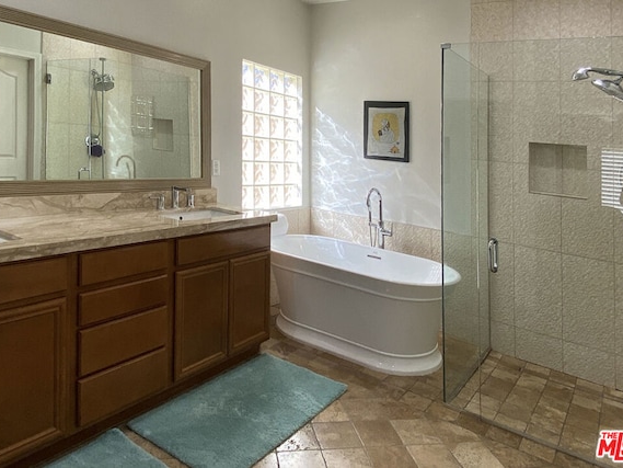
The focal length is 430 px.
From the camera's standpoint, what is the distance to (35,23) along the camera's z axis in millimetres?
2157

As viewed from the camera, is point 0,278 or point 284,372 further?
point 284,372

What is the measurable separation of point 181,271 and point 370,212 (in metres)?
1.94

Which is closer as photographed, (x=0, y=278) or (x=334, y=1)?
(x=0, y=278)

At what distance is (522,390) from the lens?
8.32 feet

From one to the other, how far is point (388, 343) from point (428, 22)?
2411 mm

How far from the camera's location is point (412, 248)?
11.7ft

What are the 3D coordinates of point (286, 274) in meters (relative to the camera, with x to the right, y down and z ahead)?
(-0.19, 0.30, 3.19)

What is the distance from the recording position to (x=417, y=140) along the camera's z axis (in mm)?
3481

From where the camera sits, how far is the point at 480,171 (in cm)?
288

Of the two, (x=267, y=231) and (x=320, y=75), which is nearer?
(x=267, y=231)

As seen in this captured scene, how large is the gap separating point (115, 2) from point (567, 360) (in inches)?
136

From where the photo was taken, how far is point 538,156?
2748mm

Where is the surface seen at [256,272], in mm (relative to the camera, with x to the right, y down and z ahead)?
(-340, 237, 2679)

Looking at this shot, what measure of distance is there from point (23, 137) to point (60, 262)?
87 cm

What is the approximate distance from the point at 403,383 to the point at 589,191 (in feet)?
5.04

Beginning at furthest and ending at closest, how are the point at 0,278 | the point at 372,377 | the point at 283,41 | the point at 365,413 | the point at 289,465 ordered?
1. the point at 283,41
2. the point at 372,377
3. the point at 365,413
4. the point at 289,465
5. the point at 0,278

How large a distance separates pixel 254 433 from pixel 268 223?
1220 mm

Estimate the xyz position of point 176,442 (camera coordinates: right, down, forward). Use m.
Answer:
(-0.61, 0.94, 1.94)

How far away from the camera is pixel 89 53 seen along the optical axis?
240 centimetres

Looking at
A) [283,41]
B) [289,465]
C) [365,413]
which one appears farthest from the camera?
[283,41]

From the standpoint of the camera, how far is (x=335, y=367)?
276 cm

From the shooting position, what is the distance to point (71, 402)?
5.91ft
